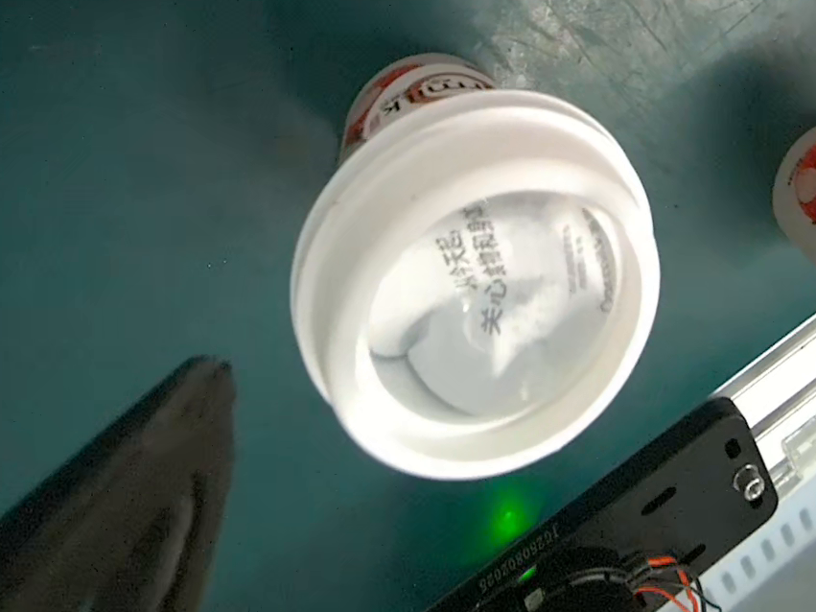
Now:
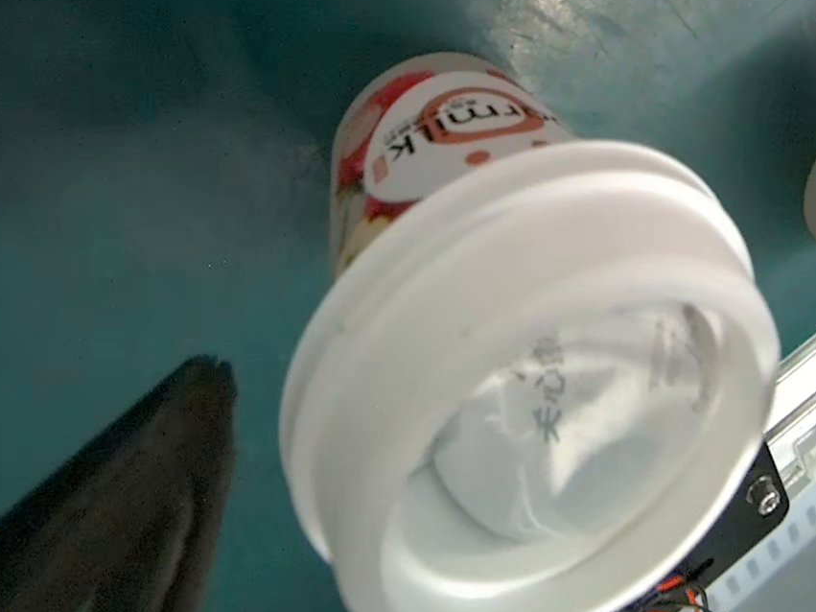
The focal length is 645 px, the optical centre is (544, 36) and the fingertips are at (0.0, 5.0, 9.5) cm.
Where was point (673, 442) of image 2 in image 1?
[586, 336]
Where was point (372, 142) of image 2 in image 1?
[372, 109]
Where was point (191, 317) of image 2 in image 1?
[216, 294]
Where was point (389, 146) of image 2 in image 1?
[383, 108]
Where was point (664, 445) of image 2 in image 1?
[580, 339]
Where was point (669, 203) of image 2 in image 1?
[565, 132]
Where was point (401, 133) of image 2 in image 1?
[392, 100]
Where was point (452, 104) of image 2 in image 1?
[432, 81]
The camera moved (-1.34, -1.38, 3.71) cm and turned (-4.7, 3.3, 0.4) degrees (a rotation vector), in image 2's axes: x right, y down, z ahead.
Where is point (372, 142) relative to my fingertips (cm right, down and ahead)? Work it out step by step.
In image 1: (372, 109)
Lens distortion: small
Corrected for the turn = (372, 109) rotated by (4.7, -3.3, -0.4) degrees = (333, 58)
Disparity in y = 58 − 142 = -84 px
Pixels from centre = 58 − 36 = 22 px
Depth = (focal length × move down − pixels from centre × move ahead) ÷ disparity = (645 × (-1.38) − 22 × 3.71) ÷ (-84) = (-890.1 − 81.62) ÷ (-84) = -971.72 ÷ (-84) = 11.6 cm
Right of the camera = (x − centre x) × depth ÷ focal length = (372 − 544) × 11.6 ÷ 645 = -3.1 cm
Down from the camera = (y − centre y) × depth ÷ focal length = (142 − 36) × 11.6 ÷ 645 = 1.9 cm
Offset = (right, down, depth) − fingertips = (-3.1, 1.9, 11.6) − (0.0, 5.0, 9.5) = (-3.1, -3.1, 2.1) cm
Between the fingers? no
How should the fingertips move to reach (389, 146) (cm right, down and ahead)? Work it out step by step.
In image 1: (383, 108)
Lens distortion: small
Corrected for the turn = (383, 108) rotated by (4.7, -3.3, -0.4) degrees = (344, 57)
Disparity in y = 57 − 146 = -89 px
Pixels from centre = 57 − 36 = 21 px
Depth = (focal length × move down − pixels from centre × move ahead) ÷ disparity = (645 × (-1.38) − 21 × 3.71) ÷ (-89) = (-890.1 − 77.91) ÷ (-89) = -968.01 ÷ (-89) = 10.9 cm
Right of the camera ≈ -2.6 cm
Down from the camera ≈ 1.7 cm
Offset = (right, down, depth) − fingertips = (-2.6, 1.7, 10.9) − (0.0, 5.0, 9.5) = (-2.6, -3.3, 1.4) cm
Between the fingers? no
